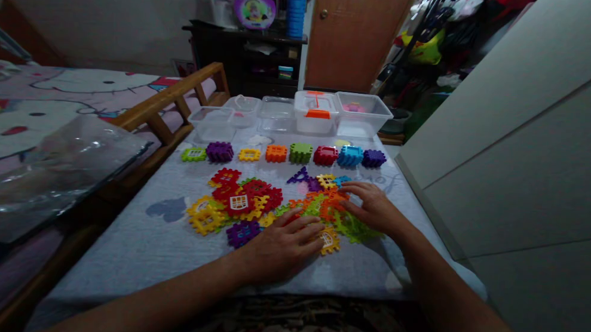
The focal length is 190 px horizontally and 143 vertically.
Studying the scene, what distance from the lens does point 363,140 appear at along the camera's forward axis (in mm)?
601

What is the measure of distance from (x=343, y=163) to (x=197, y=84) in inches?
27.32

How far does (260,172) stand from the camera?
47.1 cm

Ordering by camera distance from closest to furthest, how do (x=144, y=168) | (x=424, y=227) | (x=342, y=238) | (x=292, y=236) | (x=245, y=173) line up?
1. (x=292, y=236)
2. (x=342, y=238)
3. (x=245, y=173)
4. (x=144, y=168)
5. (x=424, y=227)

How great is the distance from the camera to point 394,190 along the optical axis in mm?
452

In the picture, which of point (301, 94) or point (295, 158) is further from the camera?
point (301, 94)

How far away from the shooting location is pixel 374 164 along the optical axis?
1.598ft

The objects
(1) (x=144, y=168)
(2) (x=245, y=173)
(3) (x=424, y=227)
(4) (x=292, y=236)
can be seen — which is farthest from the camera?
(3) (x=424, y=227)

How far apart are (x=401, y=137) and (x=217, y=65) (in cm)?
139.6

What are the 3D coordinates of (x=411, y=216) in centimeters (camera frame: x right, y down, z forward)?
(63.9, 36.7, 100.9)

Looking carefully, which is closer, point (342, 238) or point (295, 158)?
point (342, 238)

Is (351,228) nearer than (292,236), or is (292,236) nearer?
(292,236)

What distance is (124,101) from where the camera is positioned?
0.79 meters

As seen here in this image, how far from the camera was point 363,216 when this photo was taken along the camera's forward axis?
31.8 centimetres

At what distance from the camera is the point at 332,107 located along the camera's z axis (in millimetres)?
563

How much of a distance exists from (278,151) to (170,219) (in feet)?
0.92

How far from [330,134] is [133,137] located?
0.52 metres

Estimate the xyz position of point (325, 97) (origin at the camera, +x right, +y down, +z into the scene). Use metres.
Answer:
(0.107, -0.322, 0.627)

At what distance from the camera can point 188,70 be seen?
2162 mm

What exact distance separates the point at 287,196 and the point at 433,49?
69.00 inches

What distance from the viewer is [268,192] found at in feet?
1.34

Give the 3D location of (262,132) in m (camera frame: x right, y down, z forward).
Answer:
(-0.105, -0.146, 0.597)

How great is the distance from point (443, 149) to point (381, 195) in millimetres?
762
